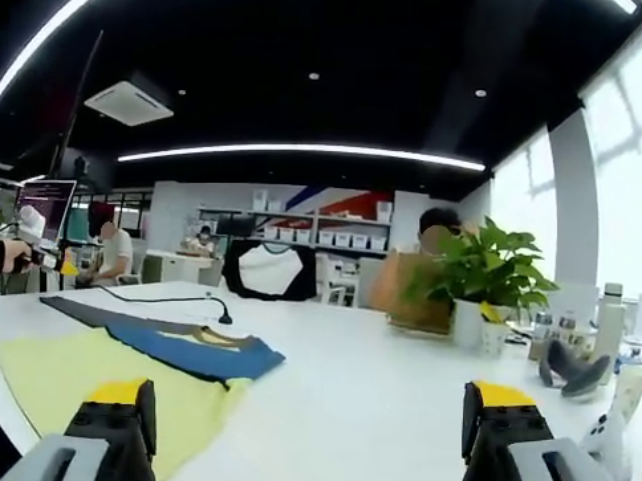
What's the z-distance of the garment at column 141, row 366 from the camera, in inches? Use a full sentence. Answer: The garment at column 141, row 366 is at a depth of 12.4 in.
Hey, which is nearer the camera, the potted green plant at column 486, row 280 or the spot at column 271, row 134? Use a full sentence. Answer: Comparing how far the potted green plant at column 486, row 280 and the spot at column 271, row 134 are from the camera, the nearer is the potted green plant at column 486, row 280.
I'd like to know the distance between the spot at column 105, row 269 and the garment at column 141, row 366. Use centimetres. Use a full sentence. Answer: The distance of the spot at column 105, row 269 from the garment at column 141, row 366 is about 229.1 cm.
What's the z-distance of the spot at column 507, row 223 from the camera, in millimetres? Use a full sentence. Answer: The spot at column 507, row 223 has a depth from the camera of 3223 mm.
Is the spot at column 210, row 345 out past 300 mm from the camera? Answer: Yes.
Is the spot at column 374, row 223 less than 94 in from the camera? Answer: No.
